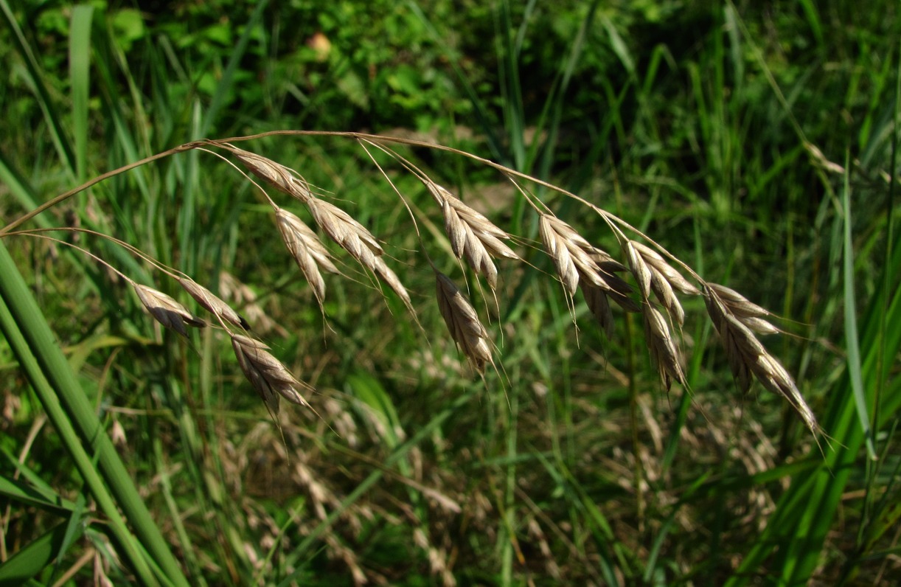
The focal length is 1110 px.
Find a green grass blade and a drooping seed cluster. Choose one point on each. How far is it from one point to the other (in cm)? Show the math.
Green grass blade: pixel (852, 324), depth ≈ 19.4 cm
Drooping seed cluster: pixel (481, 251), depth ≈ 14.5 cm
Offset across the image ≈ 6.7 cm
Depth offset = 19.4 - 14.5 = 4.9 cm
Distance = √(offset across the image² + depth offset²) = √(6.7² + 4.9²) = 8.3 cm
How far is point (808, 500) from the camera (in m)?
0.21
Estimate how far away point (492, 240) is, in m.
0.15
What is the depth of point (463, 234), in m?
0.15
